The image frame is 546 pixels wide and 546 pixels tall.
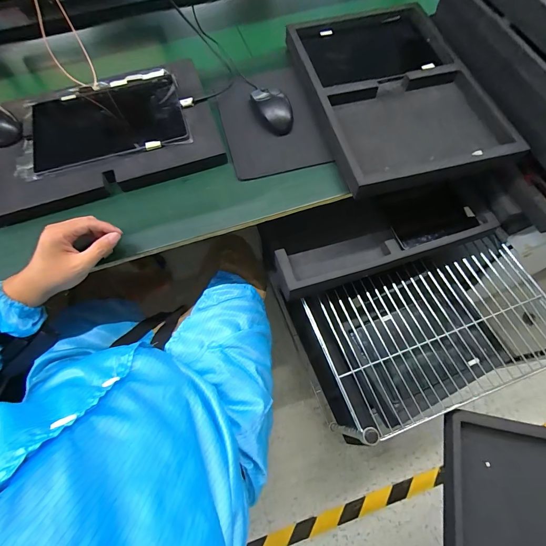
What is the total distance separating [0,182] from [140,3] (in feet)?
1.818

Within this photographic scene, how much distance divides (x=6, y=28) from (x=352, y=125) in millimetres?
827

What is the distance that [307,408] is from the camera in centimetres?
100.0

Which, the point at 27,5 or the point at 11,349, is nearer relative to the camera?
the point at 11,349

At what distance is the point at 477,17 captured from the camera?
532 mm

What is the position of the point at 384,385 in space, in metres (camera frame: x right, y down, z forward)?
(0.233, 0.235, 0.644)

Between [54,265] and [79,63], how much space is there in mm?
539

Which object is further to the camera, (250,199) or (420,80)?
(420,80)

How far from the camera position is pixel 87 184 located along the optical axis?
0.483 metres

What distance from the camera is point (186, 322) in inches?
21.38

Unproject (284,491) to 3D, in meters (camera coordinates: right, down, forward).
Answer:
(0.034, 0.657, 0.923)

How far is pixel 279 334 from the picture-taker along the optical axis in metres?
1.059

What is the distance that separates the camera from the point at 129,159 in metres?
0.500

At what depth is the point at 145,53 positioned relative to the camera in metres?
0.681

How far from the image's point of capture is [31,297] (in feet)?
1.293

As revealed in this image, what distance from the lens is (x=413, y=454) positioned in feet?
3.096

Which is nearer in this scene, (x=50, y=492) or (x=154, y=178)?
(x=50, y=492)

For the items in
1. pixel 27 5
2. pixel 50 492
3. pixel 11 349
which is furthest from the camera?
pixel 27 5

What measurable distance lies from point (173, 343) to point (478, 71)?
0.724 m

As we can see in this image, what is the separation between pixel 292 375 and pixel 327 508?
379 mm

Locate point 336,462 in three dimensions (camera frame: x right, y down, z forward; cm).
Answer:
(19.4, 57.9, 93.8)

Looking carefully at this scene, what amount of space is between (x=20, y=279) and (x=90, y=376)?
15.1 cm

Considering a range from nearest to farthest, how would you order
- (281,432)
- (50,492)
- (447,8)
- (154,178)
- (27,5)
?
(50,492), (154,178), (447,8), (27,5), (281,432)
